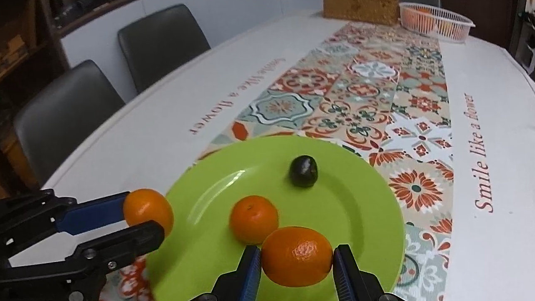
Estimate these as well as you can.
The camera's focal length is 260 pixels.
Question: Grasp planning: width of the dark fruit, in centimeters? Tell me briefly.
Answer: Just about 2.7 cm.

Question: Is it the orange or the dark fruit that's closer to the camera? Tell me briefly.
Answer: The orange sits closer.

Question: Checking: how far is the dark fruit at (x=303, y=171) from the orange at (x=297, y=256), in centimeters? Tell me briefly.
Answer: Roughly 12.6 cm.

